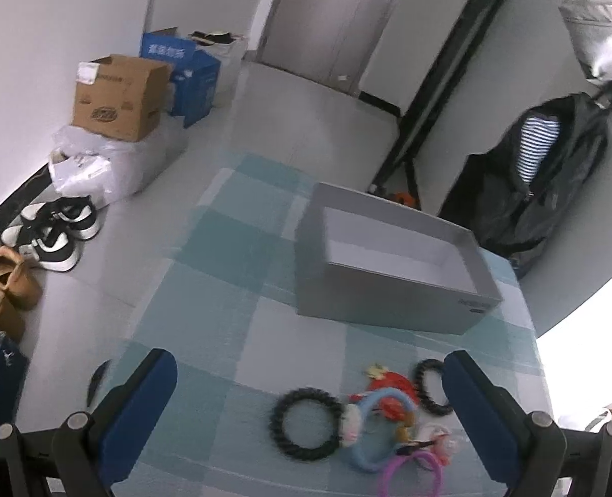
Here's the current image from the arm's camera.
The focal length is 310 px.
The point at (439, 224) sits 301 millimetres from the camera.
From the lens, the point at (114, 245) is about 683 millimetres away.
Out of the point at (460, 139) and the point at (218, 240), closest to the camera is the point at (218, 240).
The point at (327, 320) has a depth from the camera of 244 millimetres.
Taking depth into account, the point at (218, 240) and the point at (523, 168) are 485 millimetres apart.
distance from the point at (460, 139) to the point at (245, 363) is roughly 1215 millimetres
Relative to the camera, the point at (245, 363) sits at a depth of 196 millimetres.
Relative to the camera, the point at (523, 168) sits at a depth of 418 millimetres.
